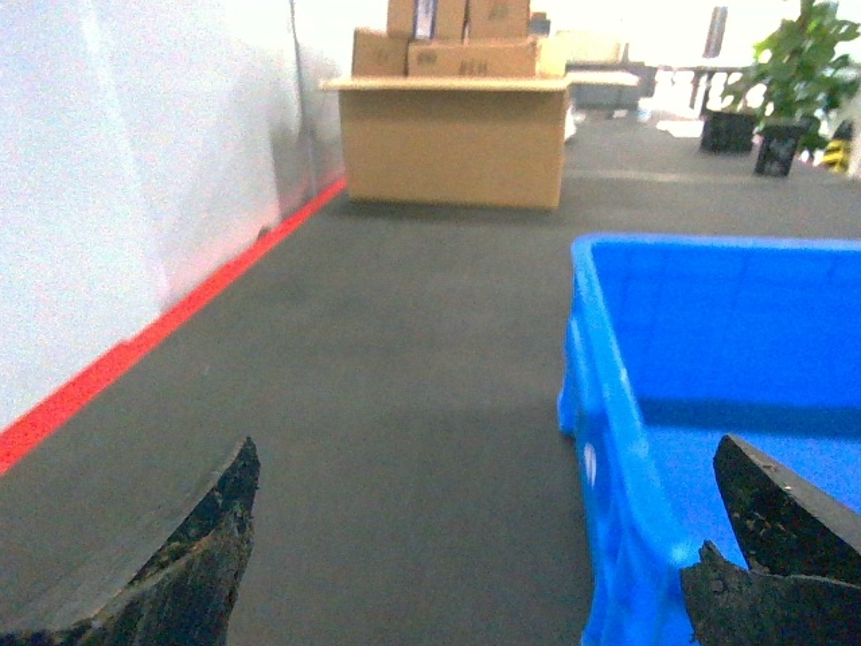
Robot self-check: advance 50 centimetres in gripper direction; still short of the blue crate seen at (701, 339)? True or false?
False.
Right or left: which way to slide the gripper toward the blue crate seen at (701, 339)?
Right.
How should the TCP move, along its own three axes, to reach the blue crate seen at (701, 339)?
22.5 centimetres to the right, 17.9 centimetres down, 33.7 centimetres forward.
